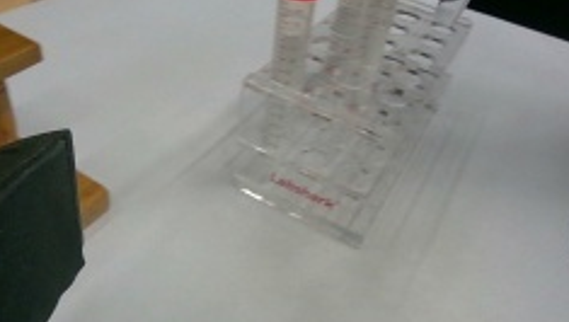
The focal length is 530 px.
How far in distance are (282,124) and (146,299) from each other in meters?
0.104

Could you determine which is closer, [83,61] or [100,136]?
[100,136]

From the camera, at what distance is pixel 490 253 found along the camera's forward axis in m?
0.288

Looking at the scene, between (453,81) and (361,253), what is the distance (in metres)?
0.206

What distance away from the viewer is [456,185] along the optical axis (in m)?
0.327

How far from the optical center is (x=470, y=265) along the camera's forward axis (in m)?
0.280

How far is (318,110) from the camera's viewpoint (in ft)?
0.793

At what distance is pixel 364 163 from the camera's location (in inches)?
9.68

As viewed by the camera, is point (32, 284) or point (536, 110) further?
point (536, 110)

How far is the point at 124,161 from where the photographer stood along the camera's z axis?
302 mm

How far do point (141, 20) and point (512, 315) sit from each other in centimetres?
34.0

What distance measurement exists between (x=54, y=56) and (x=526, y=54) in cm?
39.8

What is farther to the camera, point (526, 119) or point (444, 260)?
point (526, 119)

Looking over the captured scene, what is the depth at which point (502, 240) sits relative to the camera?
296 millimetres

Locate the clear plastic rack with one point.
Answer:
(335, 175)

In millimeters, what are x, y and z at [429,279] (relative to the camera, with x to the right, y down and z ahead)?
(73, 59, 269)

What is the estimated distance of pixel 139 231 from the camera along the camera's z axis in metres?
0.266

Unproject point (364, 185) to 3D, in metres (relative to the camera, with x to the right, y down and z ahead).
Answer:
(0.038, 0.011, 0.254)
